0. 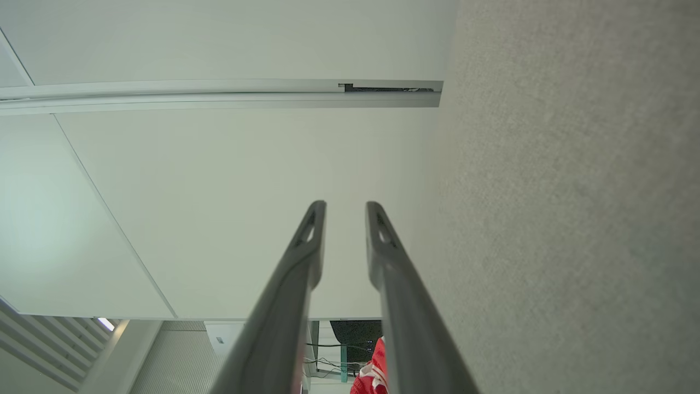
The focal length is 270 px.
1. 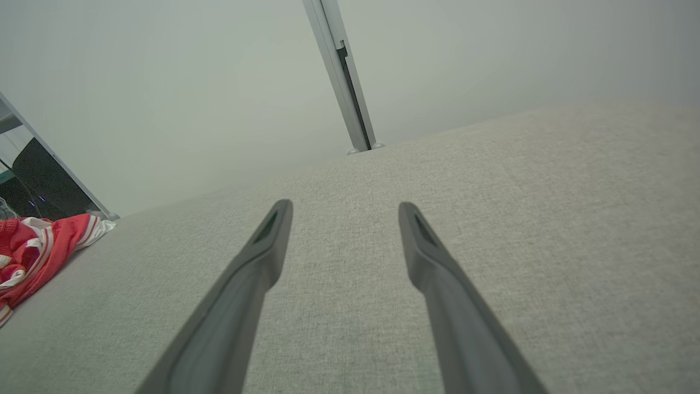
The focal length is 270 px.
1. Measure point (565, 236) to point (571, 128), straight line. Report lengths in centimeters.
approximately 18.0 centimetres
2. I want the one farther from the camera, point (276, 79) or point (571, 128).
point (276, 79)
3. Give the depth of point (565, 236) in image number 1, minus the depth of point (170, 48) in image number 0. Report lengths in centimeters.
-38.2 centimetres
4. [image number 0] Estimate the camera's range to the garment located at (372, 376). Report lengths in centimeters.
approximately 59.9 centimetres
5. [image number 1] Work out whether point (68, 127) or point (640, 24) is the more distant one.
point (68, 127)
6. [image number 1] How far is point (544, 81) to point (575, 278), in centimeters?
approximately 58.3 centimetres
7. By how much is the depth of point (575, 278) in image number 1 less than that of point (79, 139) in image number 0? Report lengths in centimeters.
52.2 centimetres
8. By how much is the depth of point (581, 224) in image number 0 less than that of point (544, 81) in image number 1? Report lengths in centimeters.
43.4 centimetres
